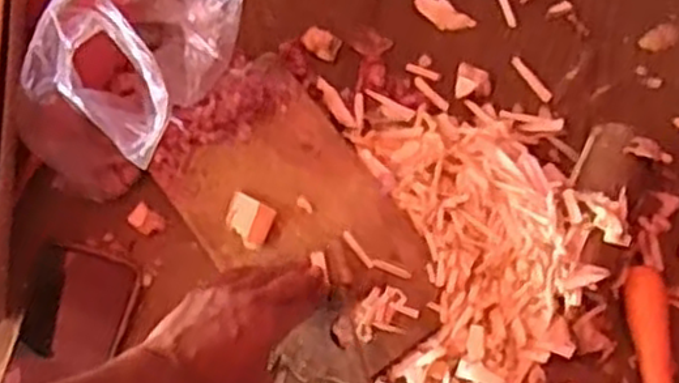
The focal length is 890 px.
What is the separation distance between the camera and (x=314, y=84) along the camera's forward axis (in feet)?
2.340

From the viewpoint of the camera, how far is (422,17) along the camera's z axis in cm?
74.7

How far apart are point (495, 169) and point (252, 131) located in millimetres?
185

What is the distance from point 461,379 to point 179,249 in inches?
9.18

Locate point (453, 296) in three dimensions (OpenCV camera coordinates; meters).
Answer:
(0.083, 0.077, 0.667)

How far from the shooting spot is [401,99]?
2.361ft

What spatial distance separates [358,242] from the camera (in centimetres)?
68.5

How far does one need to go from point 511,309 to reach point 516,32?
231 mm

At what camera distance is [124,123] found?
53.1 cm

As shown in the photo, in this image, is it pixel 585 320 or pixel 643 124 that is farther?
pixel 643 124

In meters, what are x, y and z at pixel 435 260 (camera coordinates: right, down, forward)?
(0.070, 0.052, 0.672)

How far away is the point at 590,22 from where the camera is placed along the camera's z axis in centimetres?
74.8

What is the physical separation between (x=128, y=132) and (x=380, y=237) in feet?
0.776

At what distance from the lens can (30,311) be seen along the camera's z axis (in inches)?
26.33

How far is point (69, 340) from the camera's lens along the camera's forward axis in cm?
76.3

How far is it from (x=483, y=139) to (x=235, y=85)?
0.641 feet

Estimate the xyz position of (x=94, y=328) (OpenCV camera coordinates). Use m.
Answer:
(-0.216, 0.121, 0.769)

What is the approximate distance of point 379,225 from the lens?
694 mm

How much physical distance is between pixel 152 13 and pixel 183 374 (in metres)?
0.281

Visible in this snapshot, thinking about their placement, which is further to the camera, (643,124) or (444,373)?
(643,124)
